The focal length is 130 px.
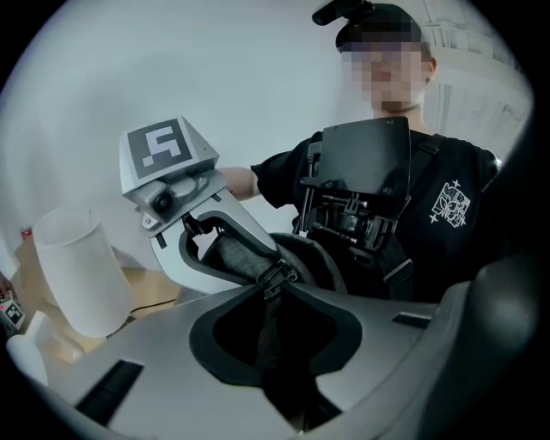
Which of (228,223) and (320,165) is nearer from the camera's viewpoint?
(228,223)

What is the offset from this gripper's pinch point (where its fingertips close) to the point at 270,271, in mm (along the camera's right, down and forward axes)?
(-12, 1, 21)

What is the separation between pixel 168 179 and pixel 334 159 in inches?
8.02

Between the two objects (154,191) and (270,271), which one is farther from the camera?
(270,271)

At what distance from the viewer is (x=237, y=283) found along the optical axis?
0.117 m

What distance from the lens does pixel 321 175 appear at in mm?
182

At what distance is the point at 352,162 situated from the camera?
0.144 meters

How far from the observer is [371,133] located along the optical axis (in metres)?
0.121

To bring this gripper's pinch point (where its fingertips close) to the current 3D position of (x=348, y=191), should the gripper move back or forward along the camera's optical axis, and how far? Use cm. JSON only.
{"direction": "forward", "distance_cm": 4.1}

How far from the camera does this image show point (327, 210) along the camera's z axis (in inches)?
6.93

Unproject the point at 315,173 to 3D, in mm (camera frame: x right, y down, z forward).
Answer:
(67, -74, 196)

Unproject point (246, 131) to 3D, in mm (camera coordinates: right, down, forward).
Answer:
(-108, -340, 437)

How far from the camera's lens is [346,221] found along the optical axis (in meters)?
0.143

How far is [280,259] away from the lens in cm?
14.0

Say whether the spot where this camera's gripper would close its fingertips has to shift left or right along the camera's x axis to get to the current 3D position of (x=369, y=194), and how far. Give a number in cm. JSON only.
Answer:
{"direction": "right", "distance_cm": 10.3}

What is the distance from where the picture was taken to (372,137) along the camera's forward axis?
0.121 m

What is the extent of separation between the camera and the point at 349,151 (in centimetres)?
14.7

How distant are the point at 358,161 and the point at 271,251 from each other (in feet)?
0.507

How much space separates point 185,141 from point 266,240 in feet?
0.444

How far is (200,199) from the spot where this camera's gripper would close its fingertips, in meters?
0.118

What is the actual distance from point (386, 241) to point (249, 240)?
6.67 inches

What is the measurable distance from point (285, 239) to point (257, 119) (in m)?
0.509

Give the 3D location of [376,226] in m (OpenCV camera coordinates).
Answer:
(0.132, 0.009, 0.142)

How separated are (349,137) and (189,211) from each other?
219 mm

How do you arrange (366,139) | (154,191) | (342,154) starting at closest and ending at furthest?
1. (154,191)
2. (366,139)
3. (342,154)

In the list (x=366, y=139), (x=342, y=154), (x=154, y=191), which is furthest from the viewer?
(x=342, y=154)

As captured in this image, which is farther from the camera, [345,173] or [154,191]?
[345,173]
